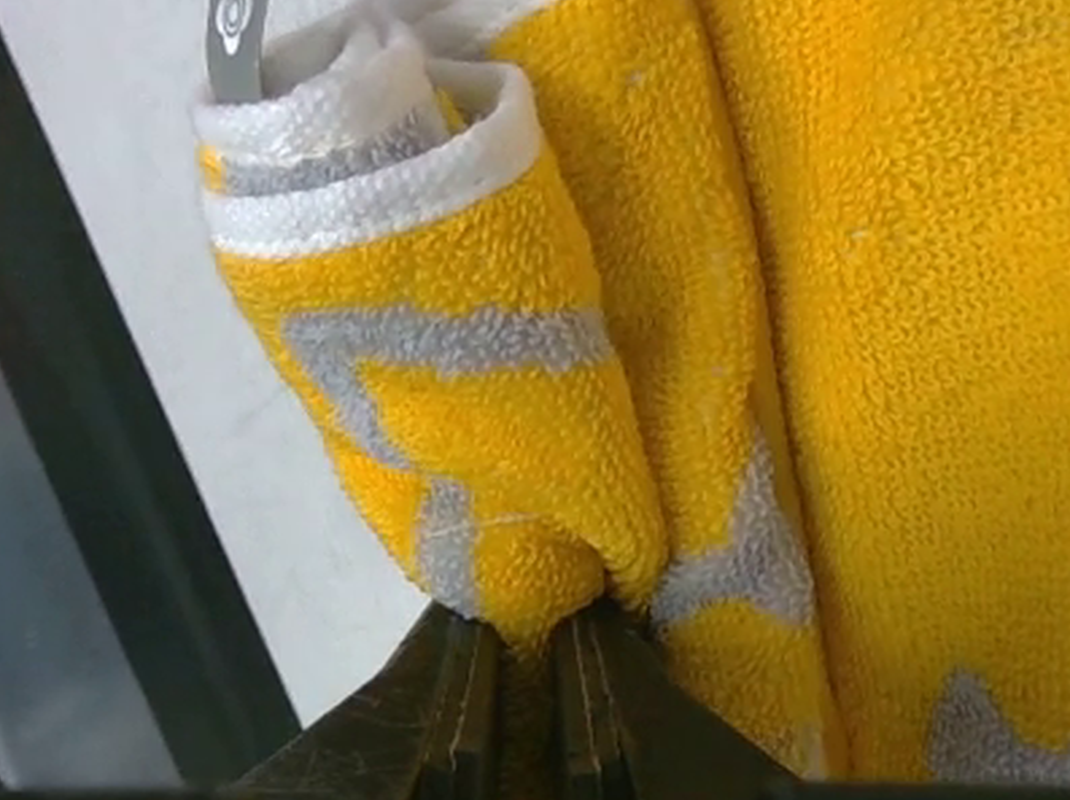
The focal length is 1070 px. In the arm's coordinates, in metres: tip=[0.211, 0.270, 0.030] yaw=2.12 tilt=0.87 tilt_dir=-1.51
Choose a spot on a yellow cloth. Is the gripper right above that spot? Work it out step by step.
Yellow cloth: pixel (529, 631)
Spot straight below the gripper: (636, 529)
Gap right in the picture ~ 0.021 m (measured in the arm's xy plane; from this camera angle, the point appears left of the landing spot)
Gap up in the picture ~ 0.014 m (measured in the arm's xy plane; from this camera angle, the point appears below the landing spot)
Picture right, in the arm's axes = (cos(yaw), sin(yaw)) = (cos(2.12), sin(2.12)) = (-0.522, 0.853)
Picture up, in the arm's axes = (-sin(yaw), cos(yaw)) = (-0.853, -0.522)
Move = gap right * picture right + gap up * picture up = 0.021 * (-0.522, 0.853) + 0.014 * (-0.853, -0.522) = (-0.023, 0.011) m
Target = tip + move = (0.211, 0.270) + (-0.023, 0.011) = (0.188, 0.281) m
Distance to move = sqrt((-0.023)**2 + 0.011**2) = 0.025 m
Lined up (within 0.02 m)? 0.025 >= 0.02, so no
